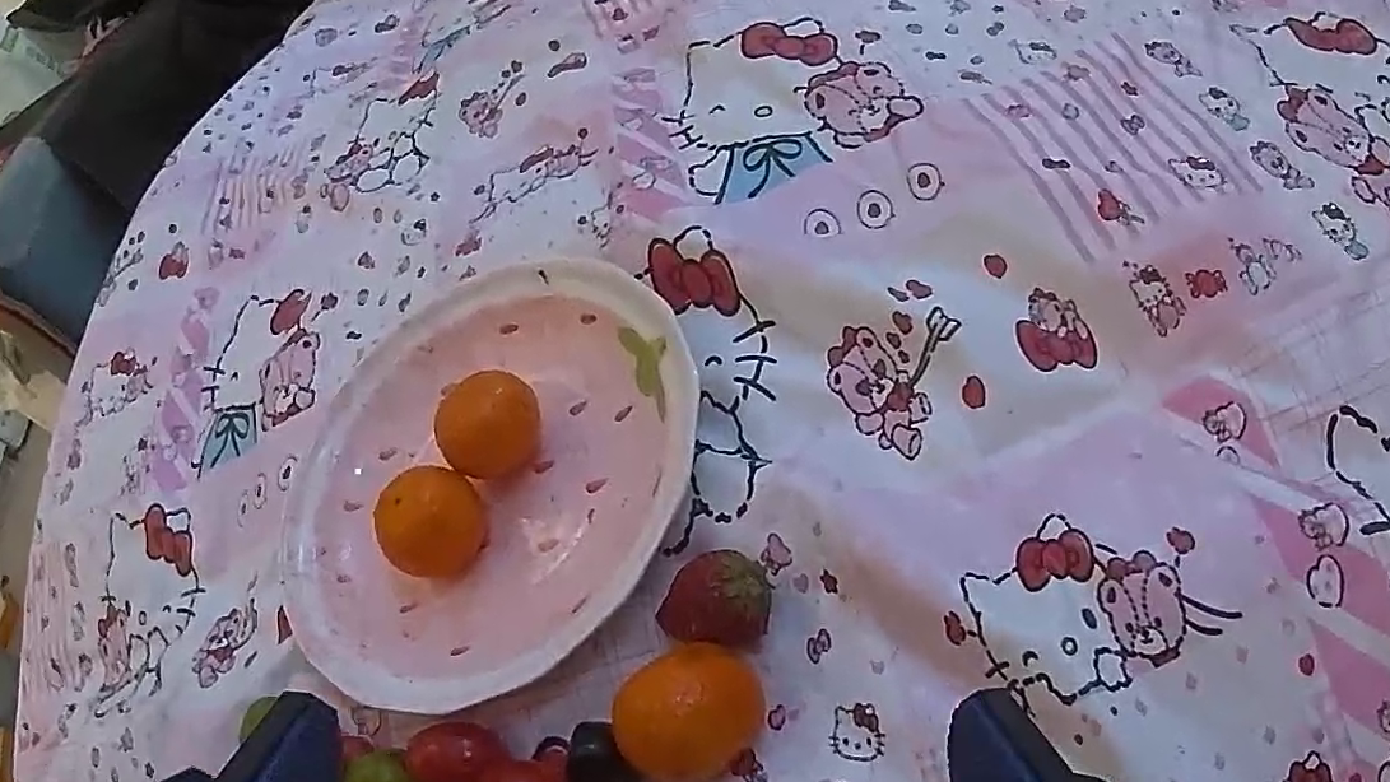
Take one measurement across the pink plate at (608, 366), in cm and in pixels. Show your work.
True span: about 19.7 cm
Edges: (331, 681), (646, 287)
Span in pixels = sqrt((646 - 331)^2 + (681 - 287)^2) = 504 px
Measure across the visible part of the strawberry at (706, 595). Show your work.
True span: about 3.1 cm
Edges: (668, 591), (769, 604)
Span in pixels = sqrt((769 - 668)^2 + (604 - 591)^2) = 102 px
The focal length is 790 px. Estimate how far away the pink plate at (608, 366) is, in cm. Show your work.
Depth = focal length * true span / span in pixels = 790 * 19.7 / 504 = 30.9 cm
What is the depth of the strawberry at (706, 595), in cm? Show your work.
Depth = focal length * true span / span in pixels = 790 * 3.1 / 102 = 24.0 cm
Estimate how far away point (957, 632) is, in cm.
19.6
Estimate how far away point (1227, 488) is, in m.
0.169
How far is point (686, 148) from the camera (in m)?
0.349
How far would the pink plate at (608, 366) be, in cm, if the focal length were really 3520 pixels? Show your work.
Depth = focal length * true span / span in pixels = 3520 * 19.7 / 504 = 137.6 cm
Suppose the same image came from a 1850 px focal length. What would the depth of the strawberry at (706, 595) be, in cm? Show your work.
Depth = focal length * true span / span in pixels = 1850 * 3.1 / 102 = 56.2 cm
